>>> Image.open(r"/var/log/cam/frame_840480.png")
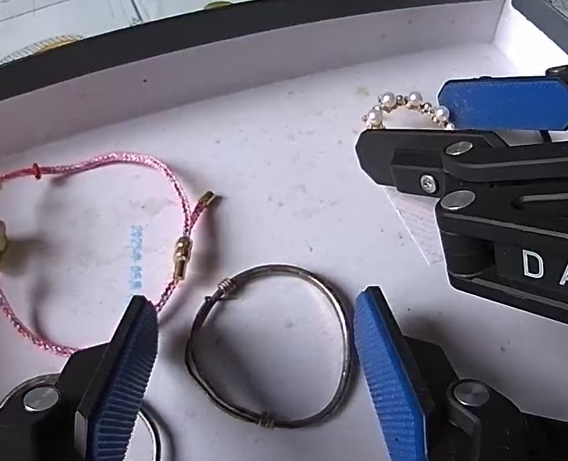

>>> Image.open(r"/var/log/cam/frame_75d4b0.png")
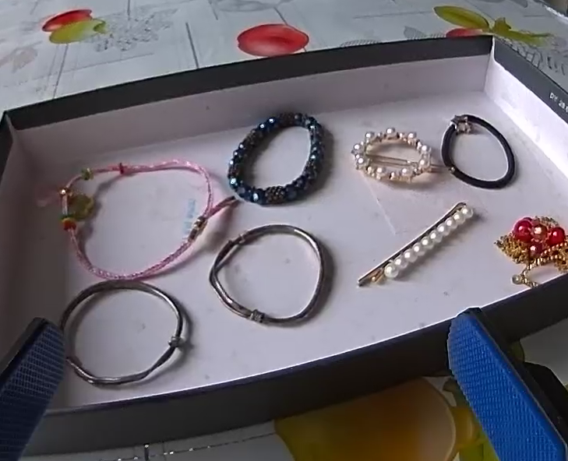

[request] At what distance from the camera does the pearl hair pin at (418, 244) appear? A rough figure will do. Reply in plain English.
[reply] Roughly 200 mm.
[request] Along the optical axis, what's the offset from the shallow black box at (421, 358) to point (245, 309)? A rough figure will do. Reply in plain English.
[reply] by 36 mm
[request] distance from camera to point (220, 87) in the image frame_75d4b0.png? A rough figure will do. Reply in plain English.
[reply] It's roughly 243 mm from the lens.
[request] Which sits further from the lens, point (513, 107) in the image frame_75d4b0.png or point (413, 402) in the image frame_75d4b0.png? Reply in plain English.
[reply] Point (513, 107) in the image frame_75d4b0.png, I'd say.
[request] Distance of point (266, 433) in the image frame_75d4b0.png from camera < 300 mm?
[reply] yes
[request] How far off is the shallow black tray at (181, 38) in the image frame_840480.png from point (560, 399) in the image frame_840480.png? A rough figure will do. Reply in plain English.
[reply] Around 177 mm, point to point.
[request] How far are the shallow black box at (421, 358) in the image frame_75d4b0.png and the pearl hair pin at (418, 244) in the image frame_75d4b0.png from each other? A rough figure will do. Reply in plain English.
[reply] About 67 mm apart.
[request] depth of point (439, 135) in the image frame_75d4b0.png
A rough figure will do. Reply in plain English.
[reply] I'd say 256 mm.
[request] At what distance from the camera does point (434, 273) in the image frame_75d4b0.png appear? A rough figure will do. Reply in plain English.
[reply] The depth is 192 mm.
